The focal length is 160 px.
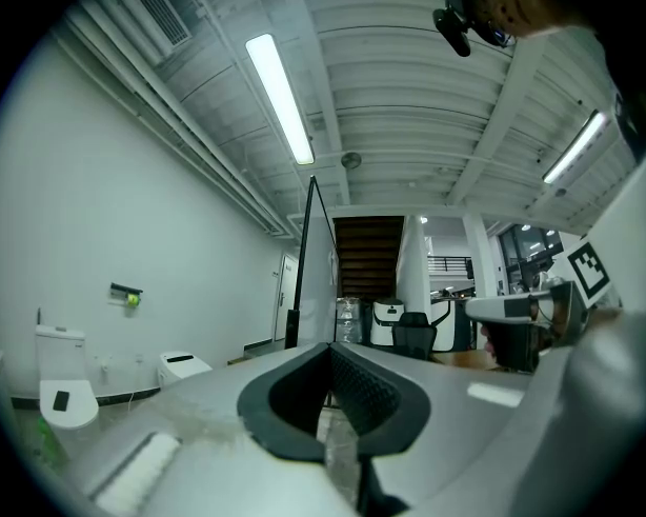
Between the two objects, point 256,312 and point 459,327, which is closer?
point 459,327

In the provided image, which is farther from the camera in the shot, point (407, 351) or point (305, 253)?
point (407, 351)

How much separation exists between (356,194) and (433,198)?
1.226m

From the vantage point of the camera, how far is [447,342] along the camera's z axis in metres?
1.788

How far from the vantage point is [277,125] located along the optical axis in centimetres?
119.2

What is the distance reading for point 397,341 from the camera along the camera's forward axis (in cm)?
161.6

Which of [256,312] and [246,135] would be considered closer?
[246,135]

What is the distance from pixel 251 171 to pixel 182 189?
2.907ft

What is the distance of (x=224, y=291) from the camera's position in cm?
200.2

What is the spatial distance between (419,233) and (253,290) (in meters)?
2.886

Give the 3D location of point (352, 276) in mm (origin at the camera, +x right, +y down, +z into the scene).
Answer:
(663, 397, 3459)

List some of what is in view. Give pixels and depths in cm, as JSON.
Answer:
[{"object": "whiteboard", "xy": [316, 272], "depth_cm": 72.7}]

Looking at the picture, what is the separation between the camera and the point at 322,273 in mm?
879

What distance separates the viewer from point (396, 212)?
2.247 meters

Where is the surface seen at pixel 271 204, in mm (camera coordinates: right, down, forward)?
(-821, -869, 2423)

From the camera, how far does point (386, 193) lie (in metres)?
2.224

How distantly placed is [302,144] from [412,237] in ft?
7.060

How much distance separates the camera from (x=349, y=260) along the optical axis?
130.24 inches
